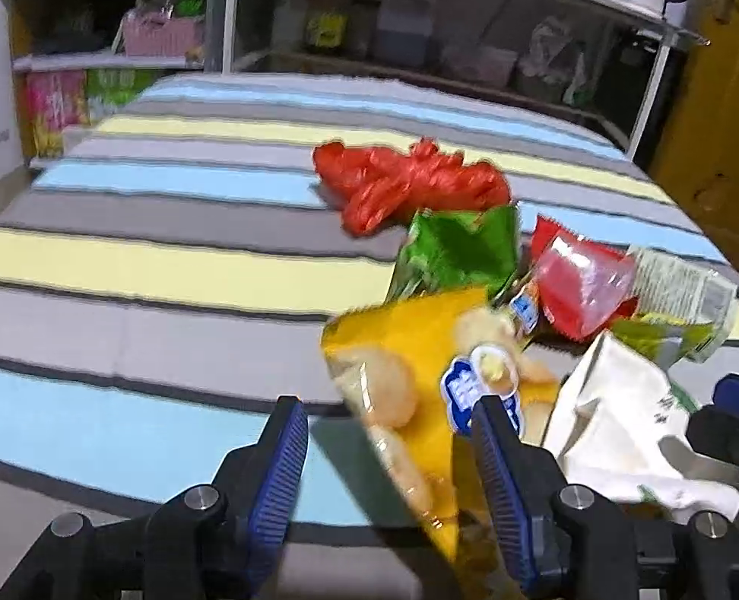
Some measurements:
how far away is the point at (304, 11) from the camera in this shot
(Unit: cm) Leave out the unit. 110.3
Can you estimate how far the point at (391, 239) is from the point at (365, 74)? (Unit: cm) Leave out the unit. 114.5
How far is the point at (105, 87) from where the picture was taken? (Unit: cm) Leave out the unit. 102.8
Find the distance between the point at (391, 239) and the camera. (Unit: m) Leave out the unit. 0.273
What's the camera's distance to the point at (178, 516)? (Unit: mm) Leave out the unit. 71
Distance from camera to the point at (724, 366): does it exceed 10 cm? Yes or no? Yes
